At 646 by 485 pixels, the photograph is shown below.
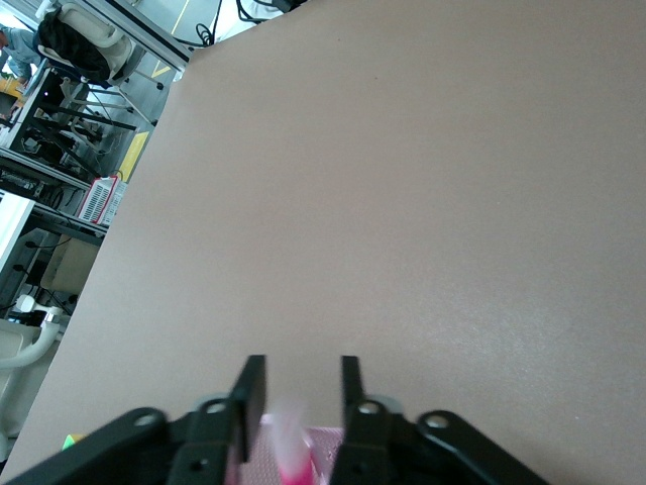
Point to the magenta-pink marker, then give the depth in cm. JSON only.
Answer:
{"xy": [297, 461], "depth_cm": 25.4}

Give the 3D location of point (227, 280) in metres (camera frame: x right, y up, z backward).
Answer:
(-0.110, -0.038, -0.438)

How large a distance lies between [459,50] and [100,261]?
689 mm

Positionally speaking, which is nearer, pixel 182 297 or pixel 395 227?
pixel 395 227

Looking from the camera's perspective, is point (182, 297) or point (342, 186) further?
point (182, 297)

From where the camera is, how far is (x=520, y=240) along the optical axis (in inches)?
9.80

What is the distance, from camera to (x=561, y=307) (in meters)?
0.221

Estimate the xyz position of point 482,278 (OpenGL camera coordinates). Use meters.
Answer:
(0.103, -0.021, -0.256)

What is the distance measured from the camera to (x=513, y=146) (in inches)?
10.83

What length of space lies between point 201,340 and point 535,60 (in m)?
0.406

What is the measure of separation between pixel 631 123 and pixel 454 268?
13.4cm

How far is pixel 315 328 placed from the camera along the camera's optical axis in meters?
0.332

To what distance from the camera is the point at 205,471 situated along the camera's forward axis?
8.4 cm

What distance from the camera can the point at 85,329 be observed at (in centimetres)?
65.4

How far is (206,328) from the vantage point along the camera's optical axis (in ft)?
1.419

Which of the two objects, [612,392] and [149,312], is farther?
[149,312]

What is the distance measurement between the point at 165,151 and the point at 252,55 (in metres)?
0.239

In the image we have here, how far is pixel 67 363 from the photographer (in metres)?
0.654
